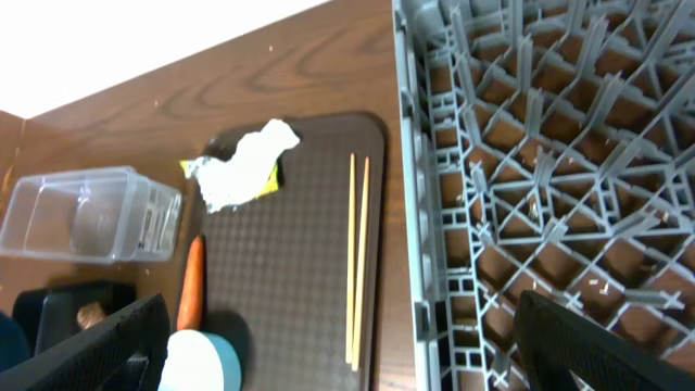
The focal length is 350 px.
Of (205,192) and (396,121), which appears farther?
(205,192)

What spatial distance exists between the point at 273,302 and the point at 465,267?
0.787 ft

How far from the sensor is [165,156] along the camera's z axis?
609mm

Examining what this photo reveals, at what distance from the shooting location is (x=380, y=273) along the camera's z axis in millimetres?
399

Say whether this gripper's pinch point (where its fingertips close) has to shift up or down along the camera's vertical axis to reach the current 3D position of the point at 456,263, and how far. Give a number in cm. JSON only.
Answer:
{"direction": "down", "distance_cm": 3.6}

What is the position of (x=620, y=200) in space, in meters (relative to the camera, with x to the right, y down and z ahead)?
(0.245, 0.006, 0.309)

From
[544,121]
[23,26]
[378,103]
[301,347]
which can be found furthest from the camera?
[23,26]

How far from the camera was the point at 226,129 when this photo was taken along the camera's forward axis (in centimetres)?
56.0

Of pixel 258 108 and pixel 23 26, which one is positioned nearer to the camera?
pixel 258 108

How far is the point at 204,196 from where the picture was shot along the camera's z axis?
518 mm

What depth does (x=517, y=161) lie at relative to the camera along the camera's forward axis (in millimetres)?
356

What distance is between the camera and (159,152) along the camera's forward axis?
619mm

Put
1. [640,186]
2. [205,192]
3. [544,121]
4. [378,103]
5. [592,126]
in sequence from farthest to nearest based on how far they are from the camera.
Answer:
[205,192] → [378,103] → [544,121] → [592,126] → [640,186]

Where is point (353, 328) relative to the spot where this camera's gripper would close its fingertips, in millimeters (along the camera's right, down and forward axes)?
(11, 115, 298)

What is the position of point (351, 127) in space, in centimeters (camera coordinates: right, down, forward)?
(0.9, -8.6, 45.7)

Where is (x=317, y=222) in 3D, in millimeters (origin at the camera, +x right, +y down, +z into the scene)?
(-33, 36, 446)

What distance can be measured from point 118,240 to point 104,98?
44.5 cm

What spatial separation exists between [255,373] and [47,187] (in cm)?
53.2

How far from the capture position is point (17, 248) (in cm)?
59.9

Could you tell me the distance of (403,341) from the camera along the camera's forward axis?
370 millimetres

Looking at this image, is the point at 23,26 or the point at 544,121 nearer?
the point at 544,121

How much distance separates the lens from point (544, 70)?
365 mm

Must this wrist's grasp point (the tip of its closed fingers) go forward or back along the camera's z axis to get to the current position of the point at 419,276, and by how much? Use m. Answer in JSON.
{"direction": "forward", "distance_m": 0.185}

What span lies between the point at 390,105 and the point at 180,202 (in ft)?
1.18

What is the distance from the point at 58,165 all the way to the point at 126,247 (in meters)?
0.46

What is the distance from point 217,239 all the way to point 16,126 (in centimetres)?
76.0

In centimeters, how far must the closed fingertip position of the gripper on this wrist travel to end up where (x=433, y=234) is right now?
25.0
